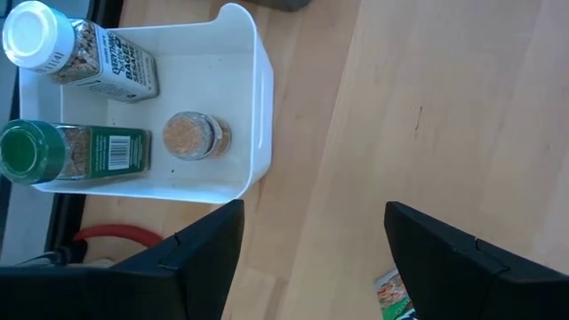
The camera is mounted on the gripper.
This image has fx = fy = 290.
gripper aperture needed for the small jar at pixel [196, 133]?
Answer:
about 3.8 cm
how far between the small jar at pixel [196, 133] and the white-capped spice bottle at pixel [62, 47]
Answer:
about 10.3 cm
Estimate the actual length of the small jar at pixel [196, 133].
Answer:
about 5.9 cm
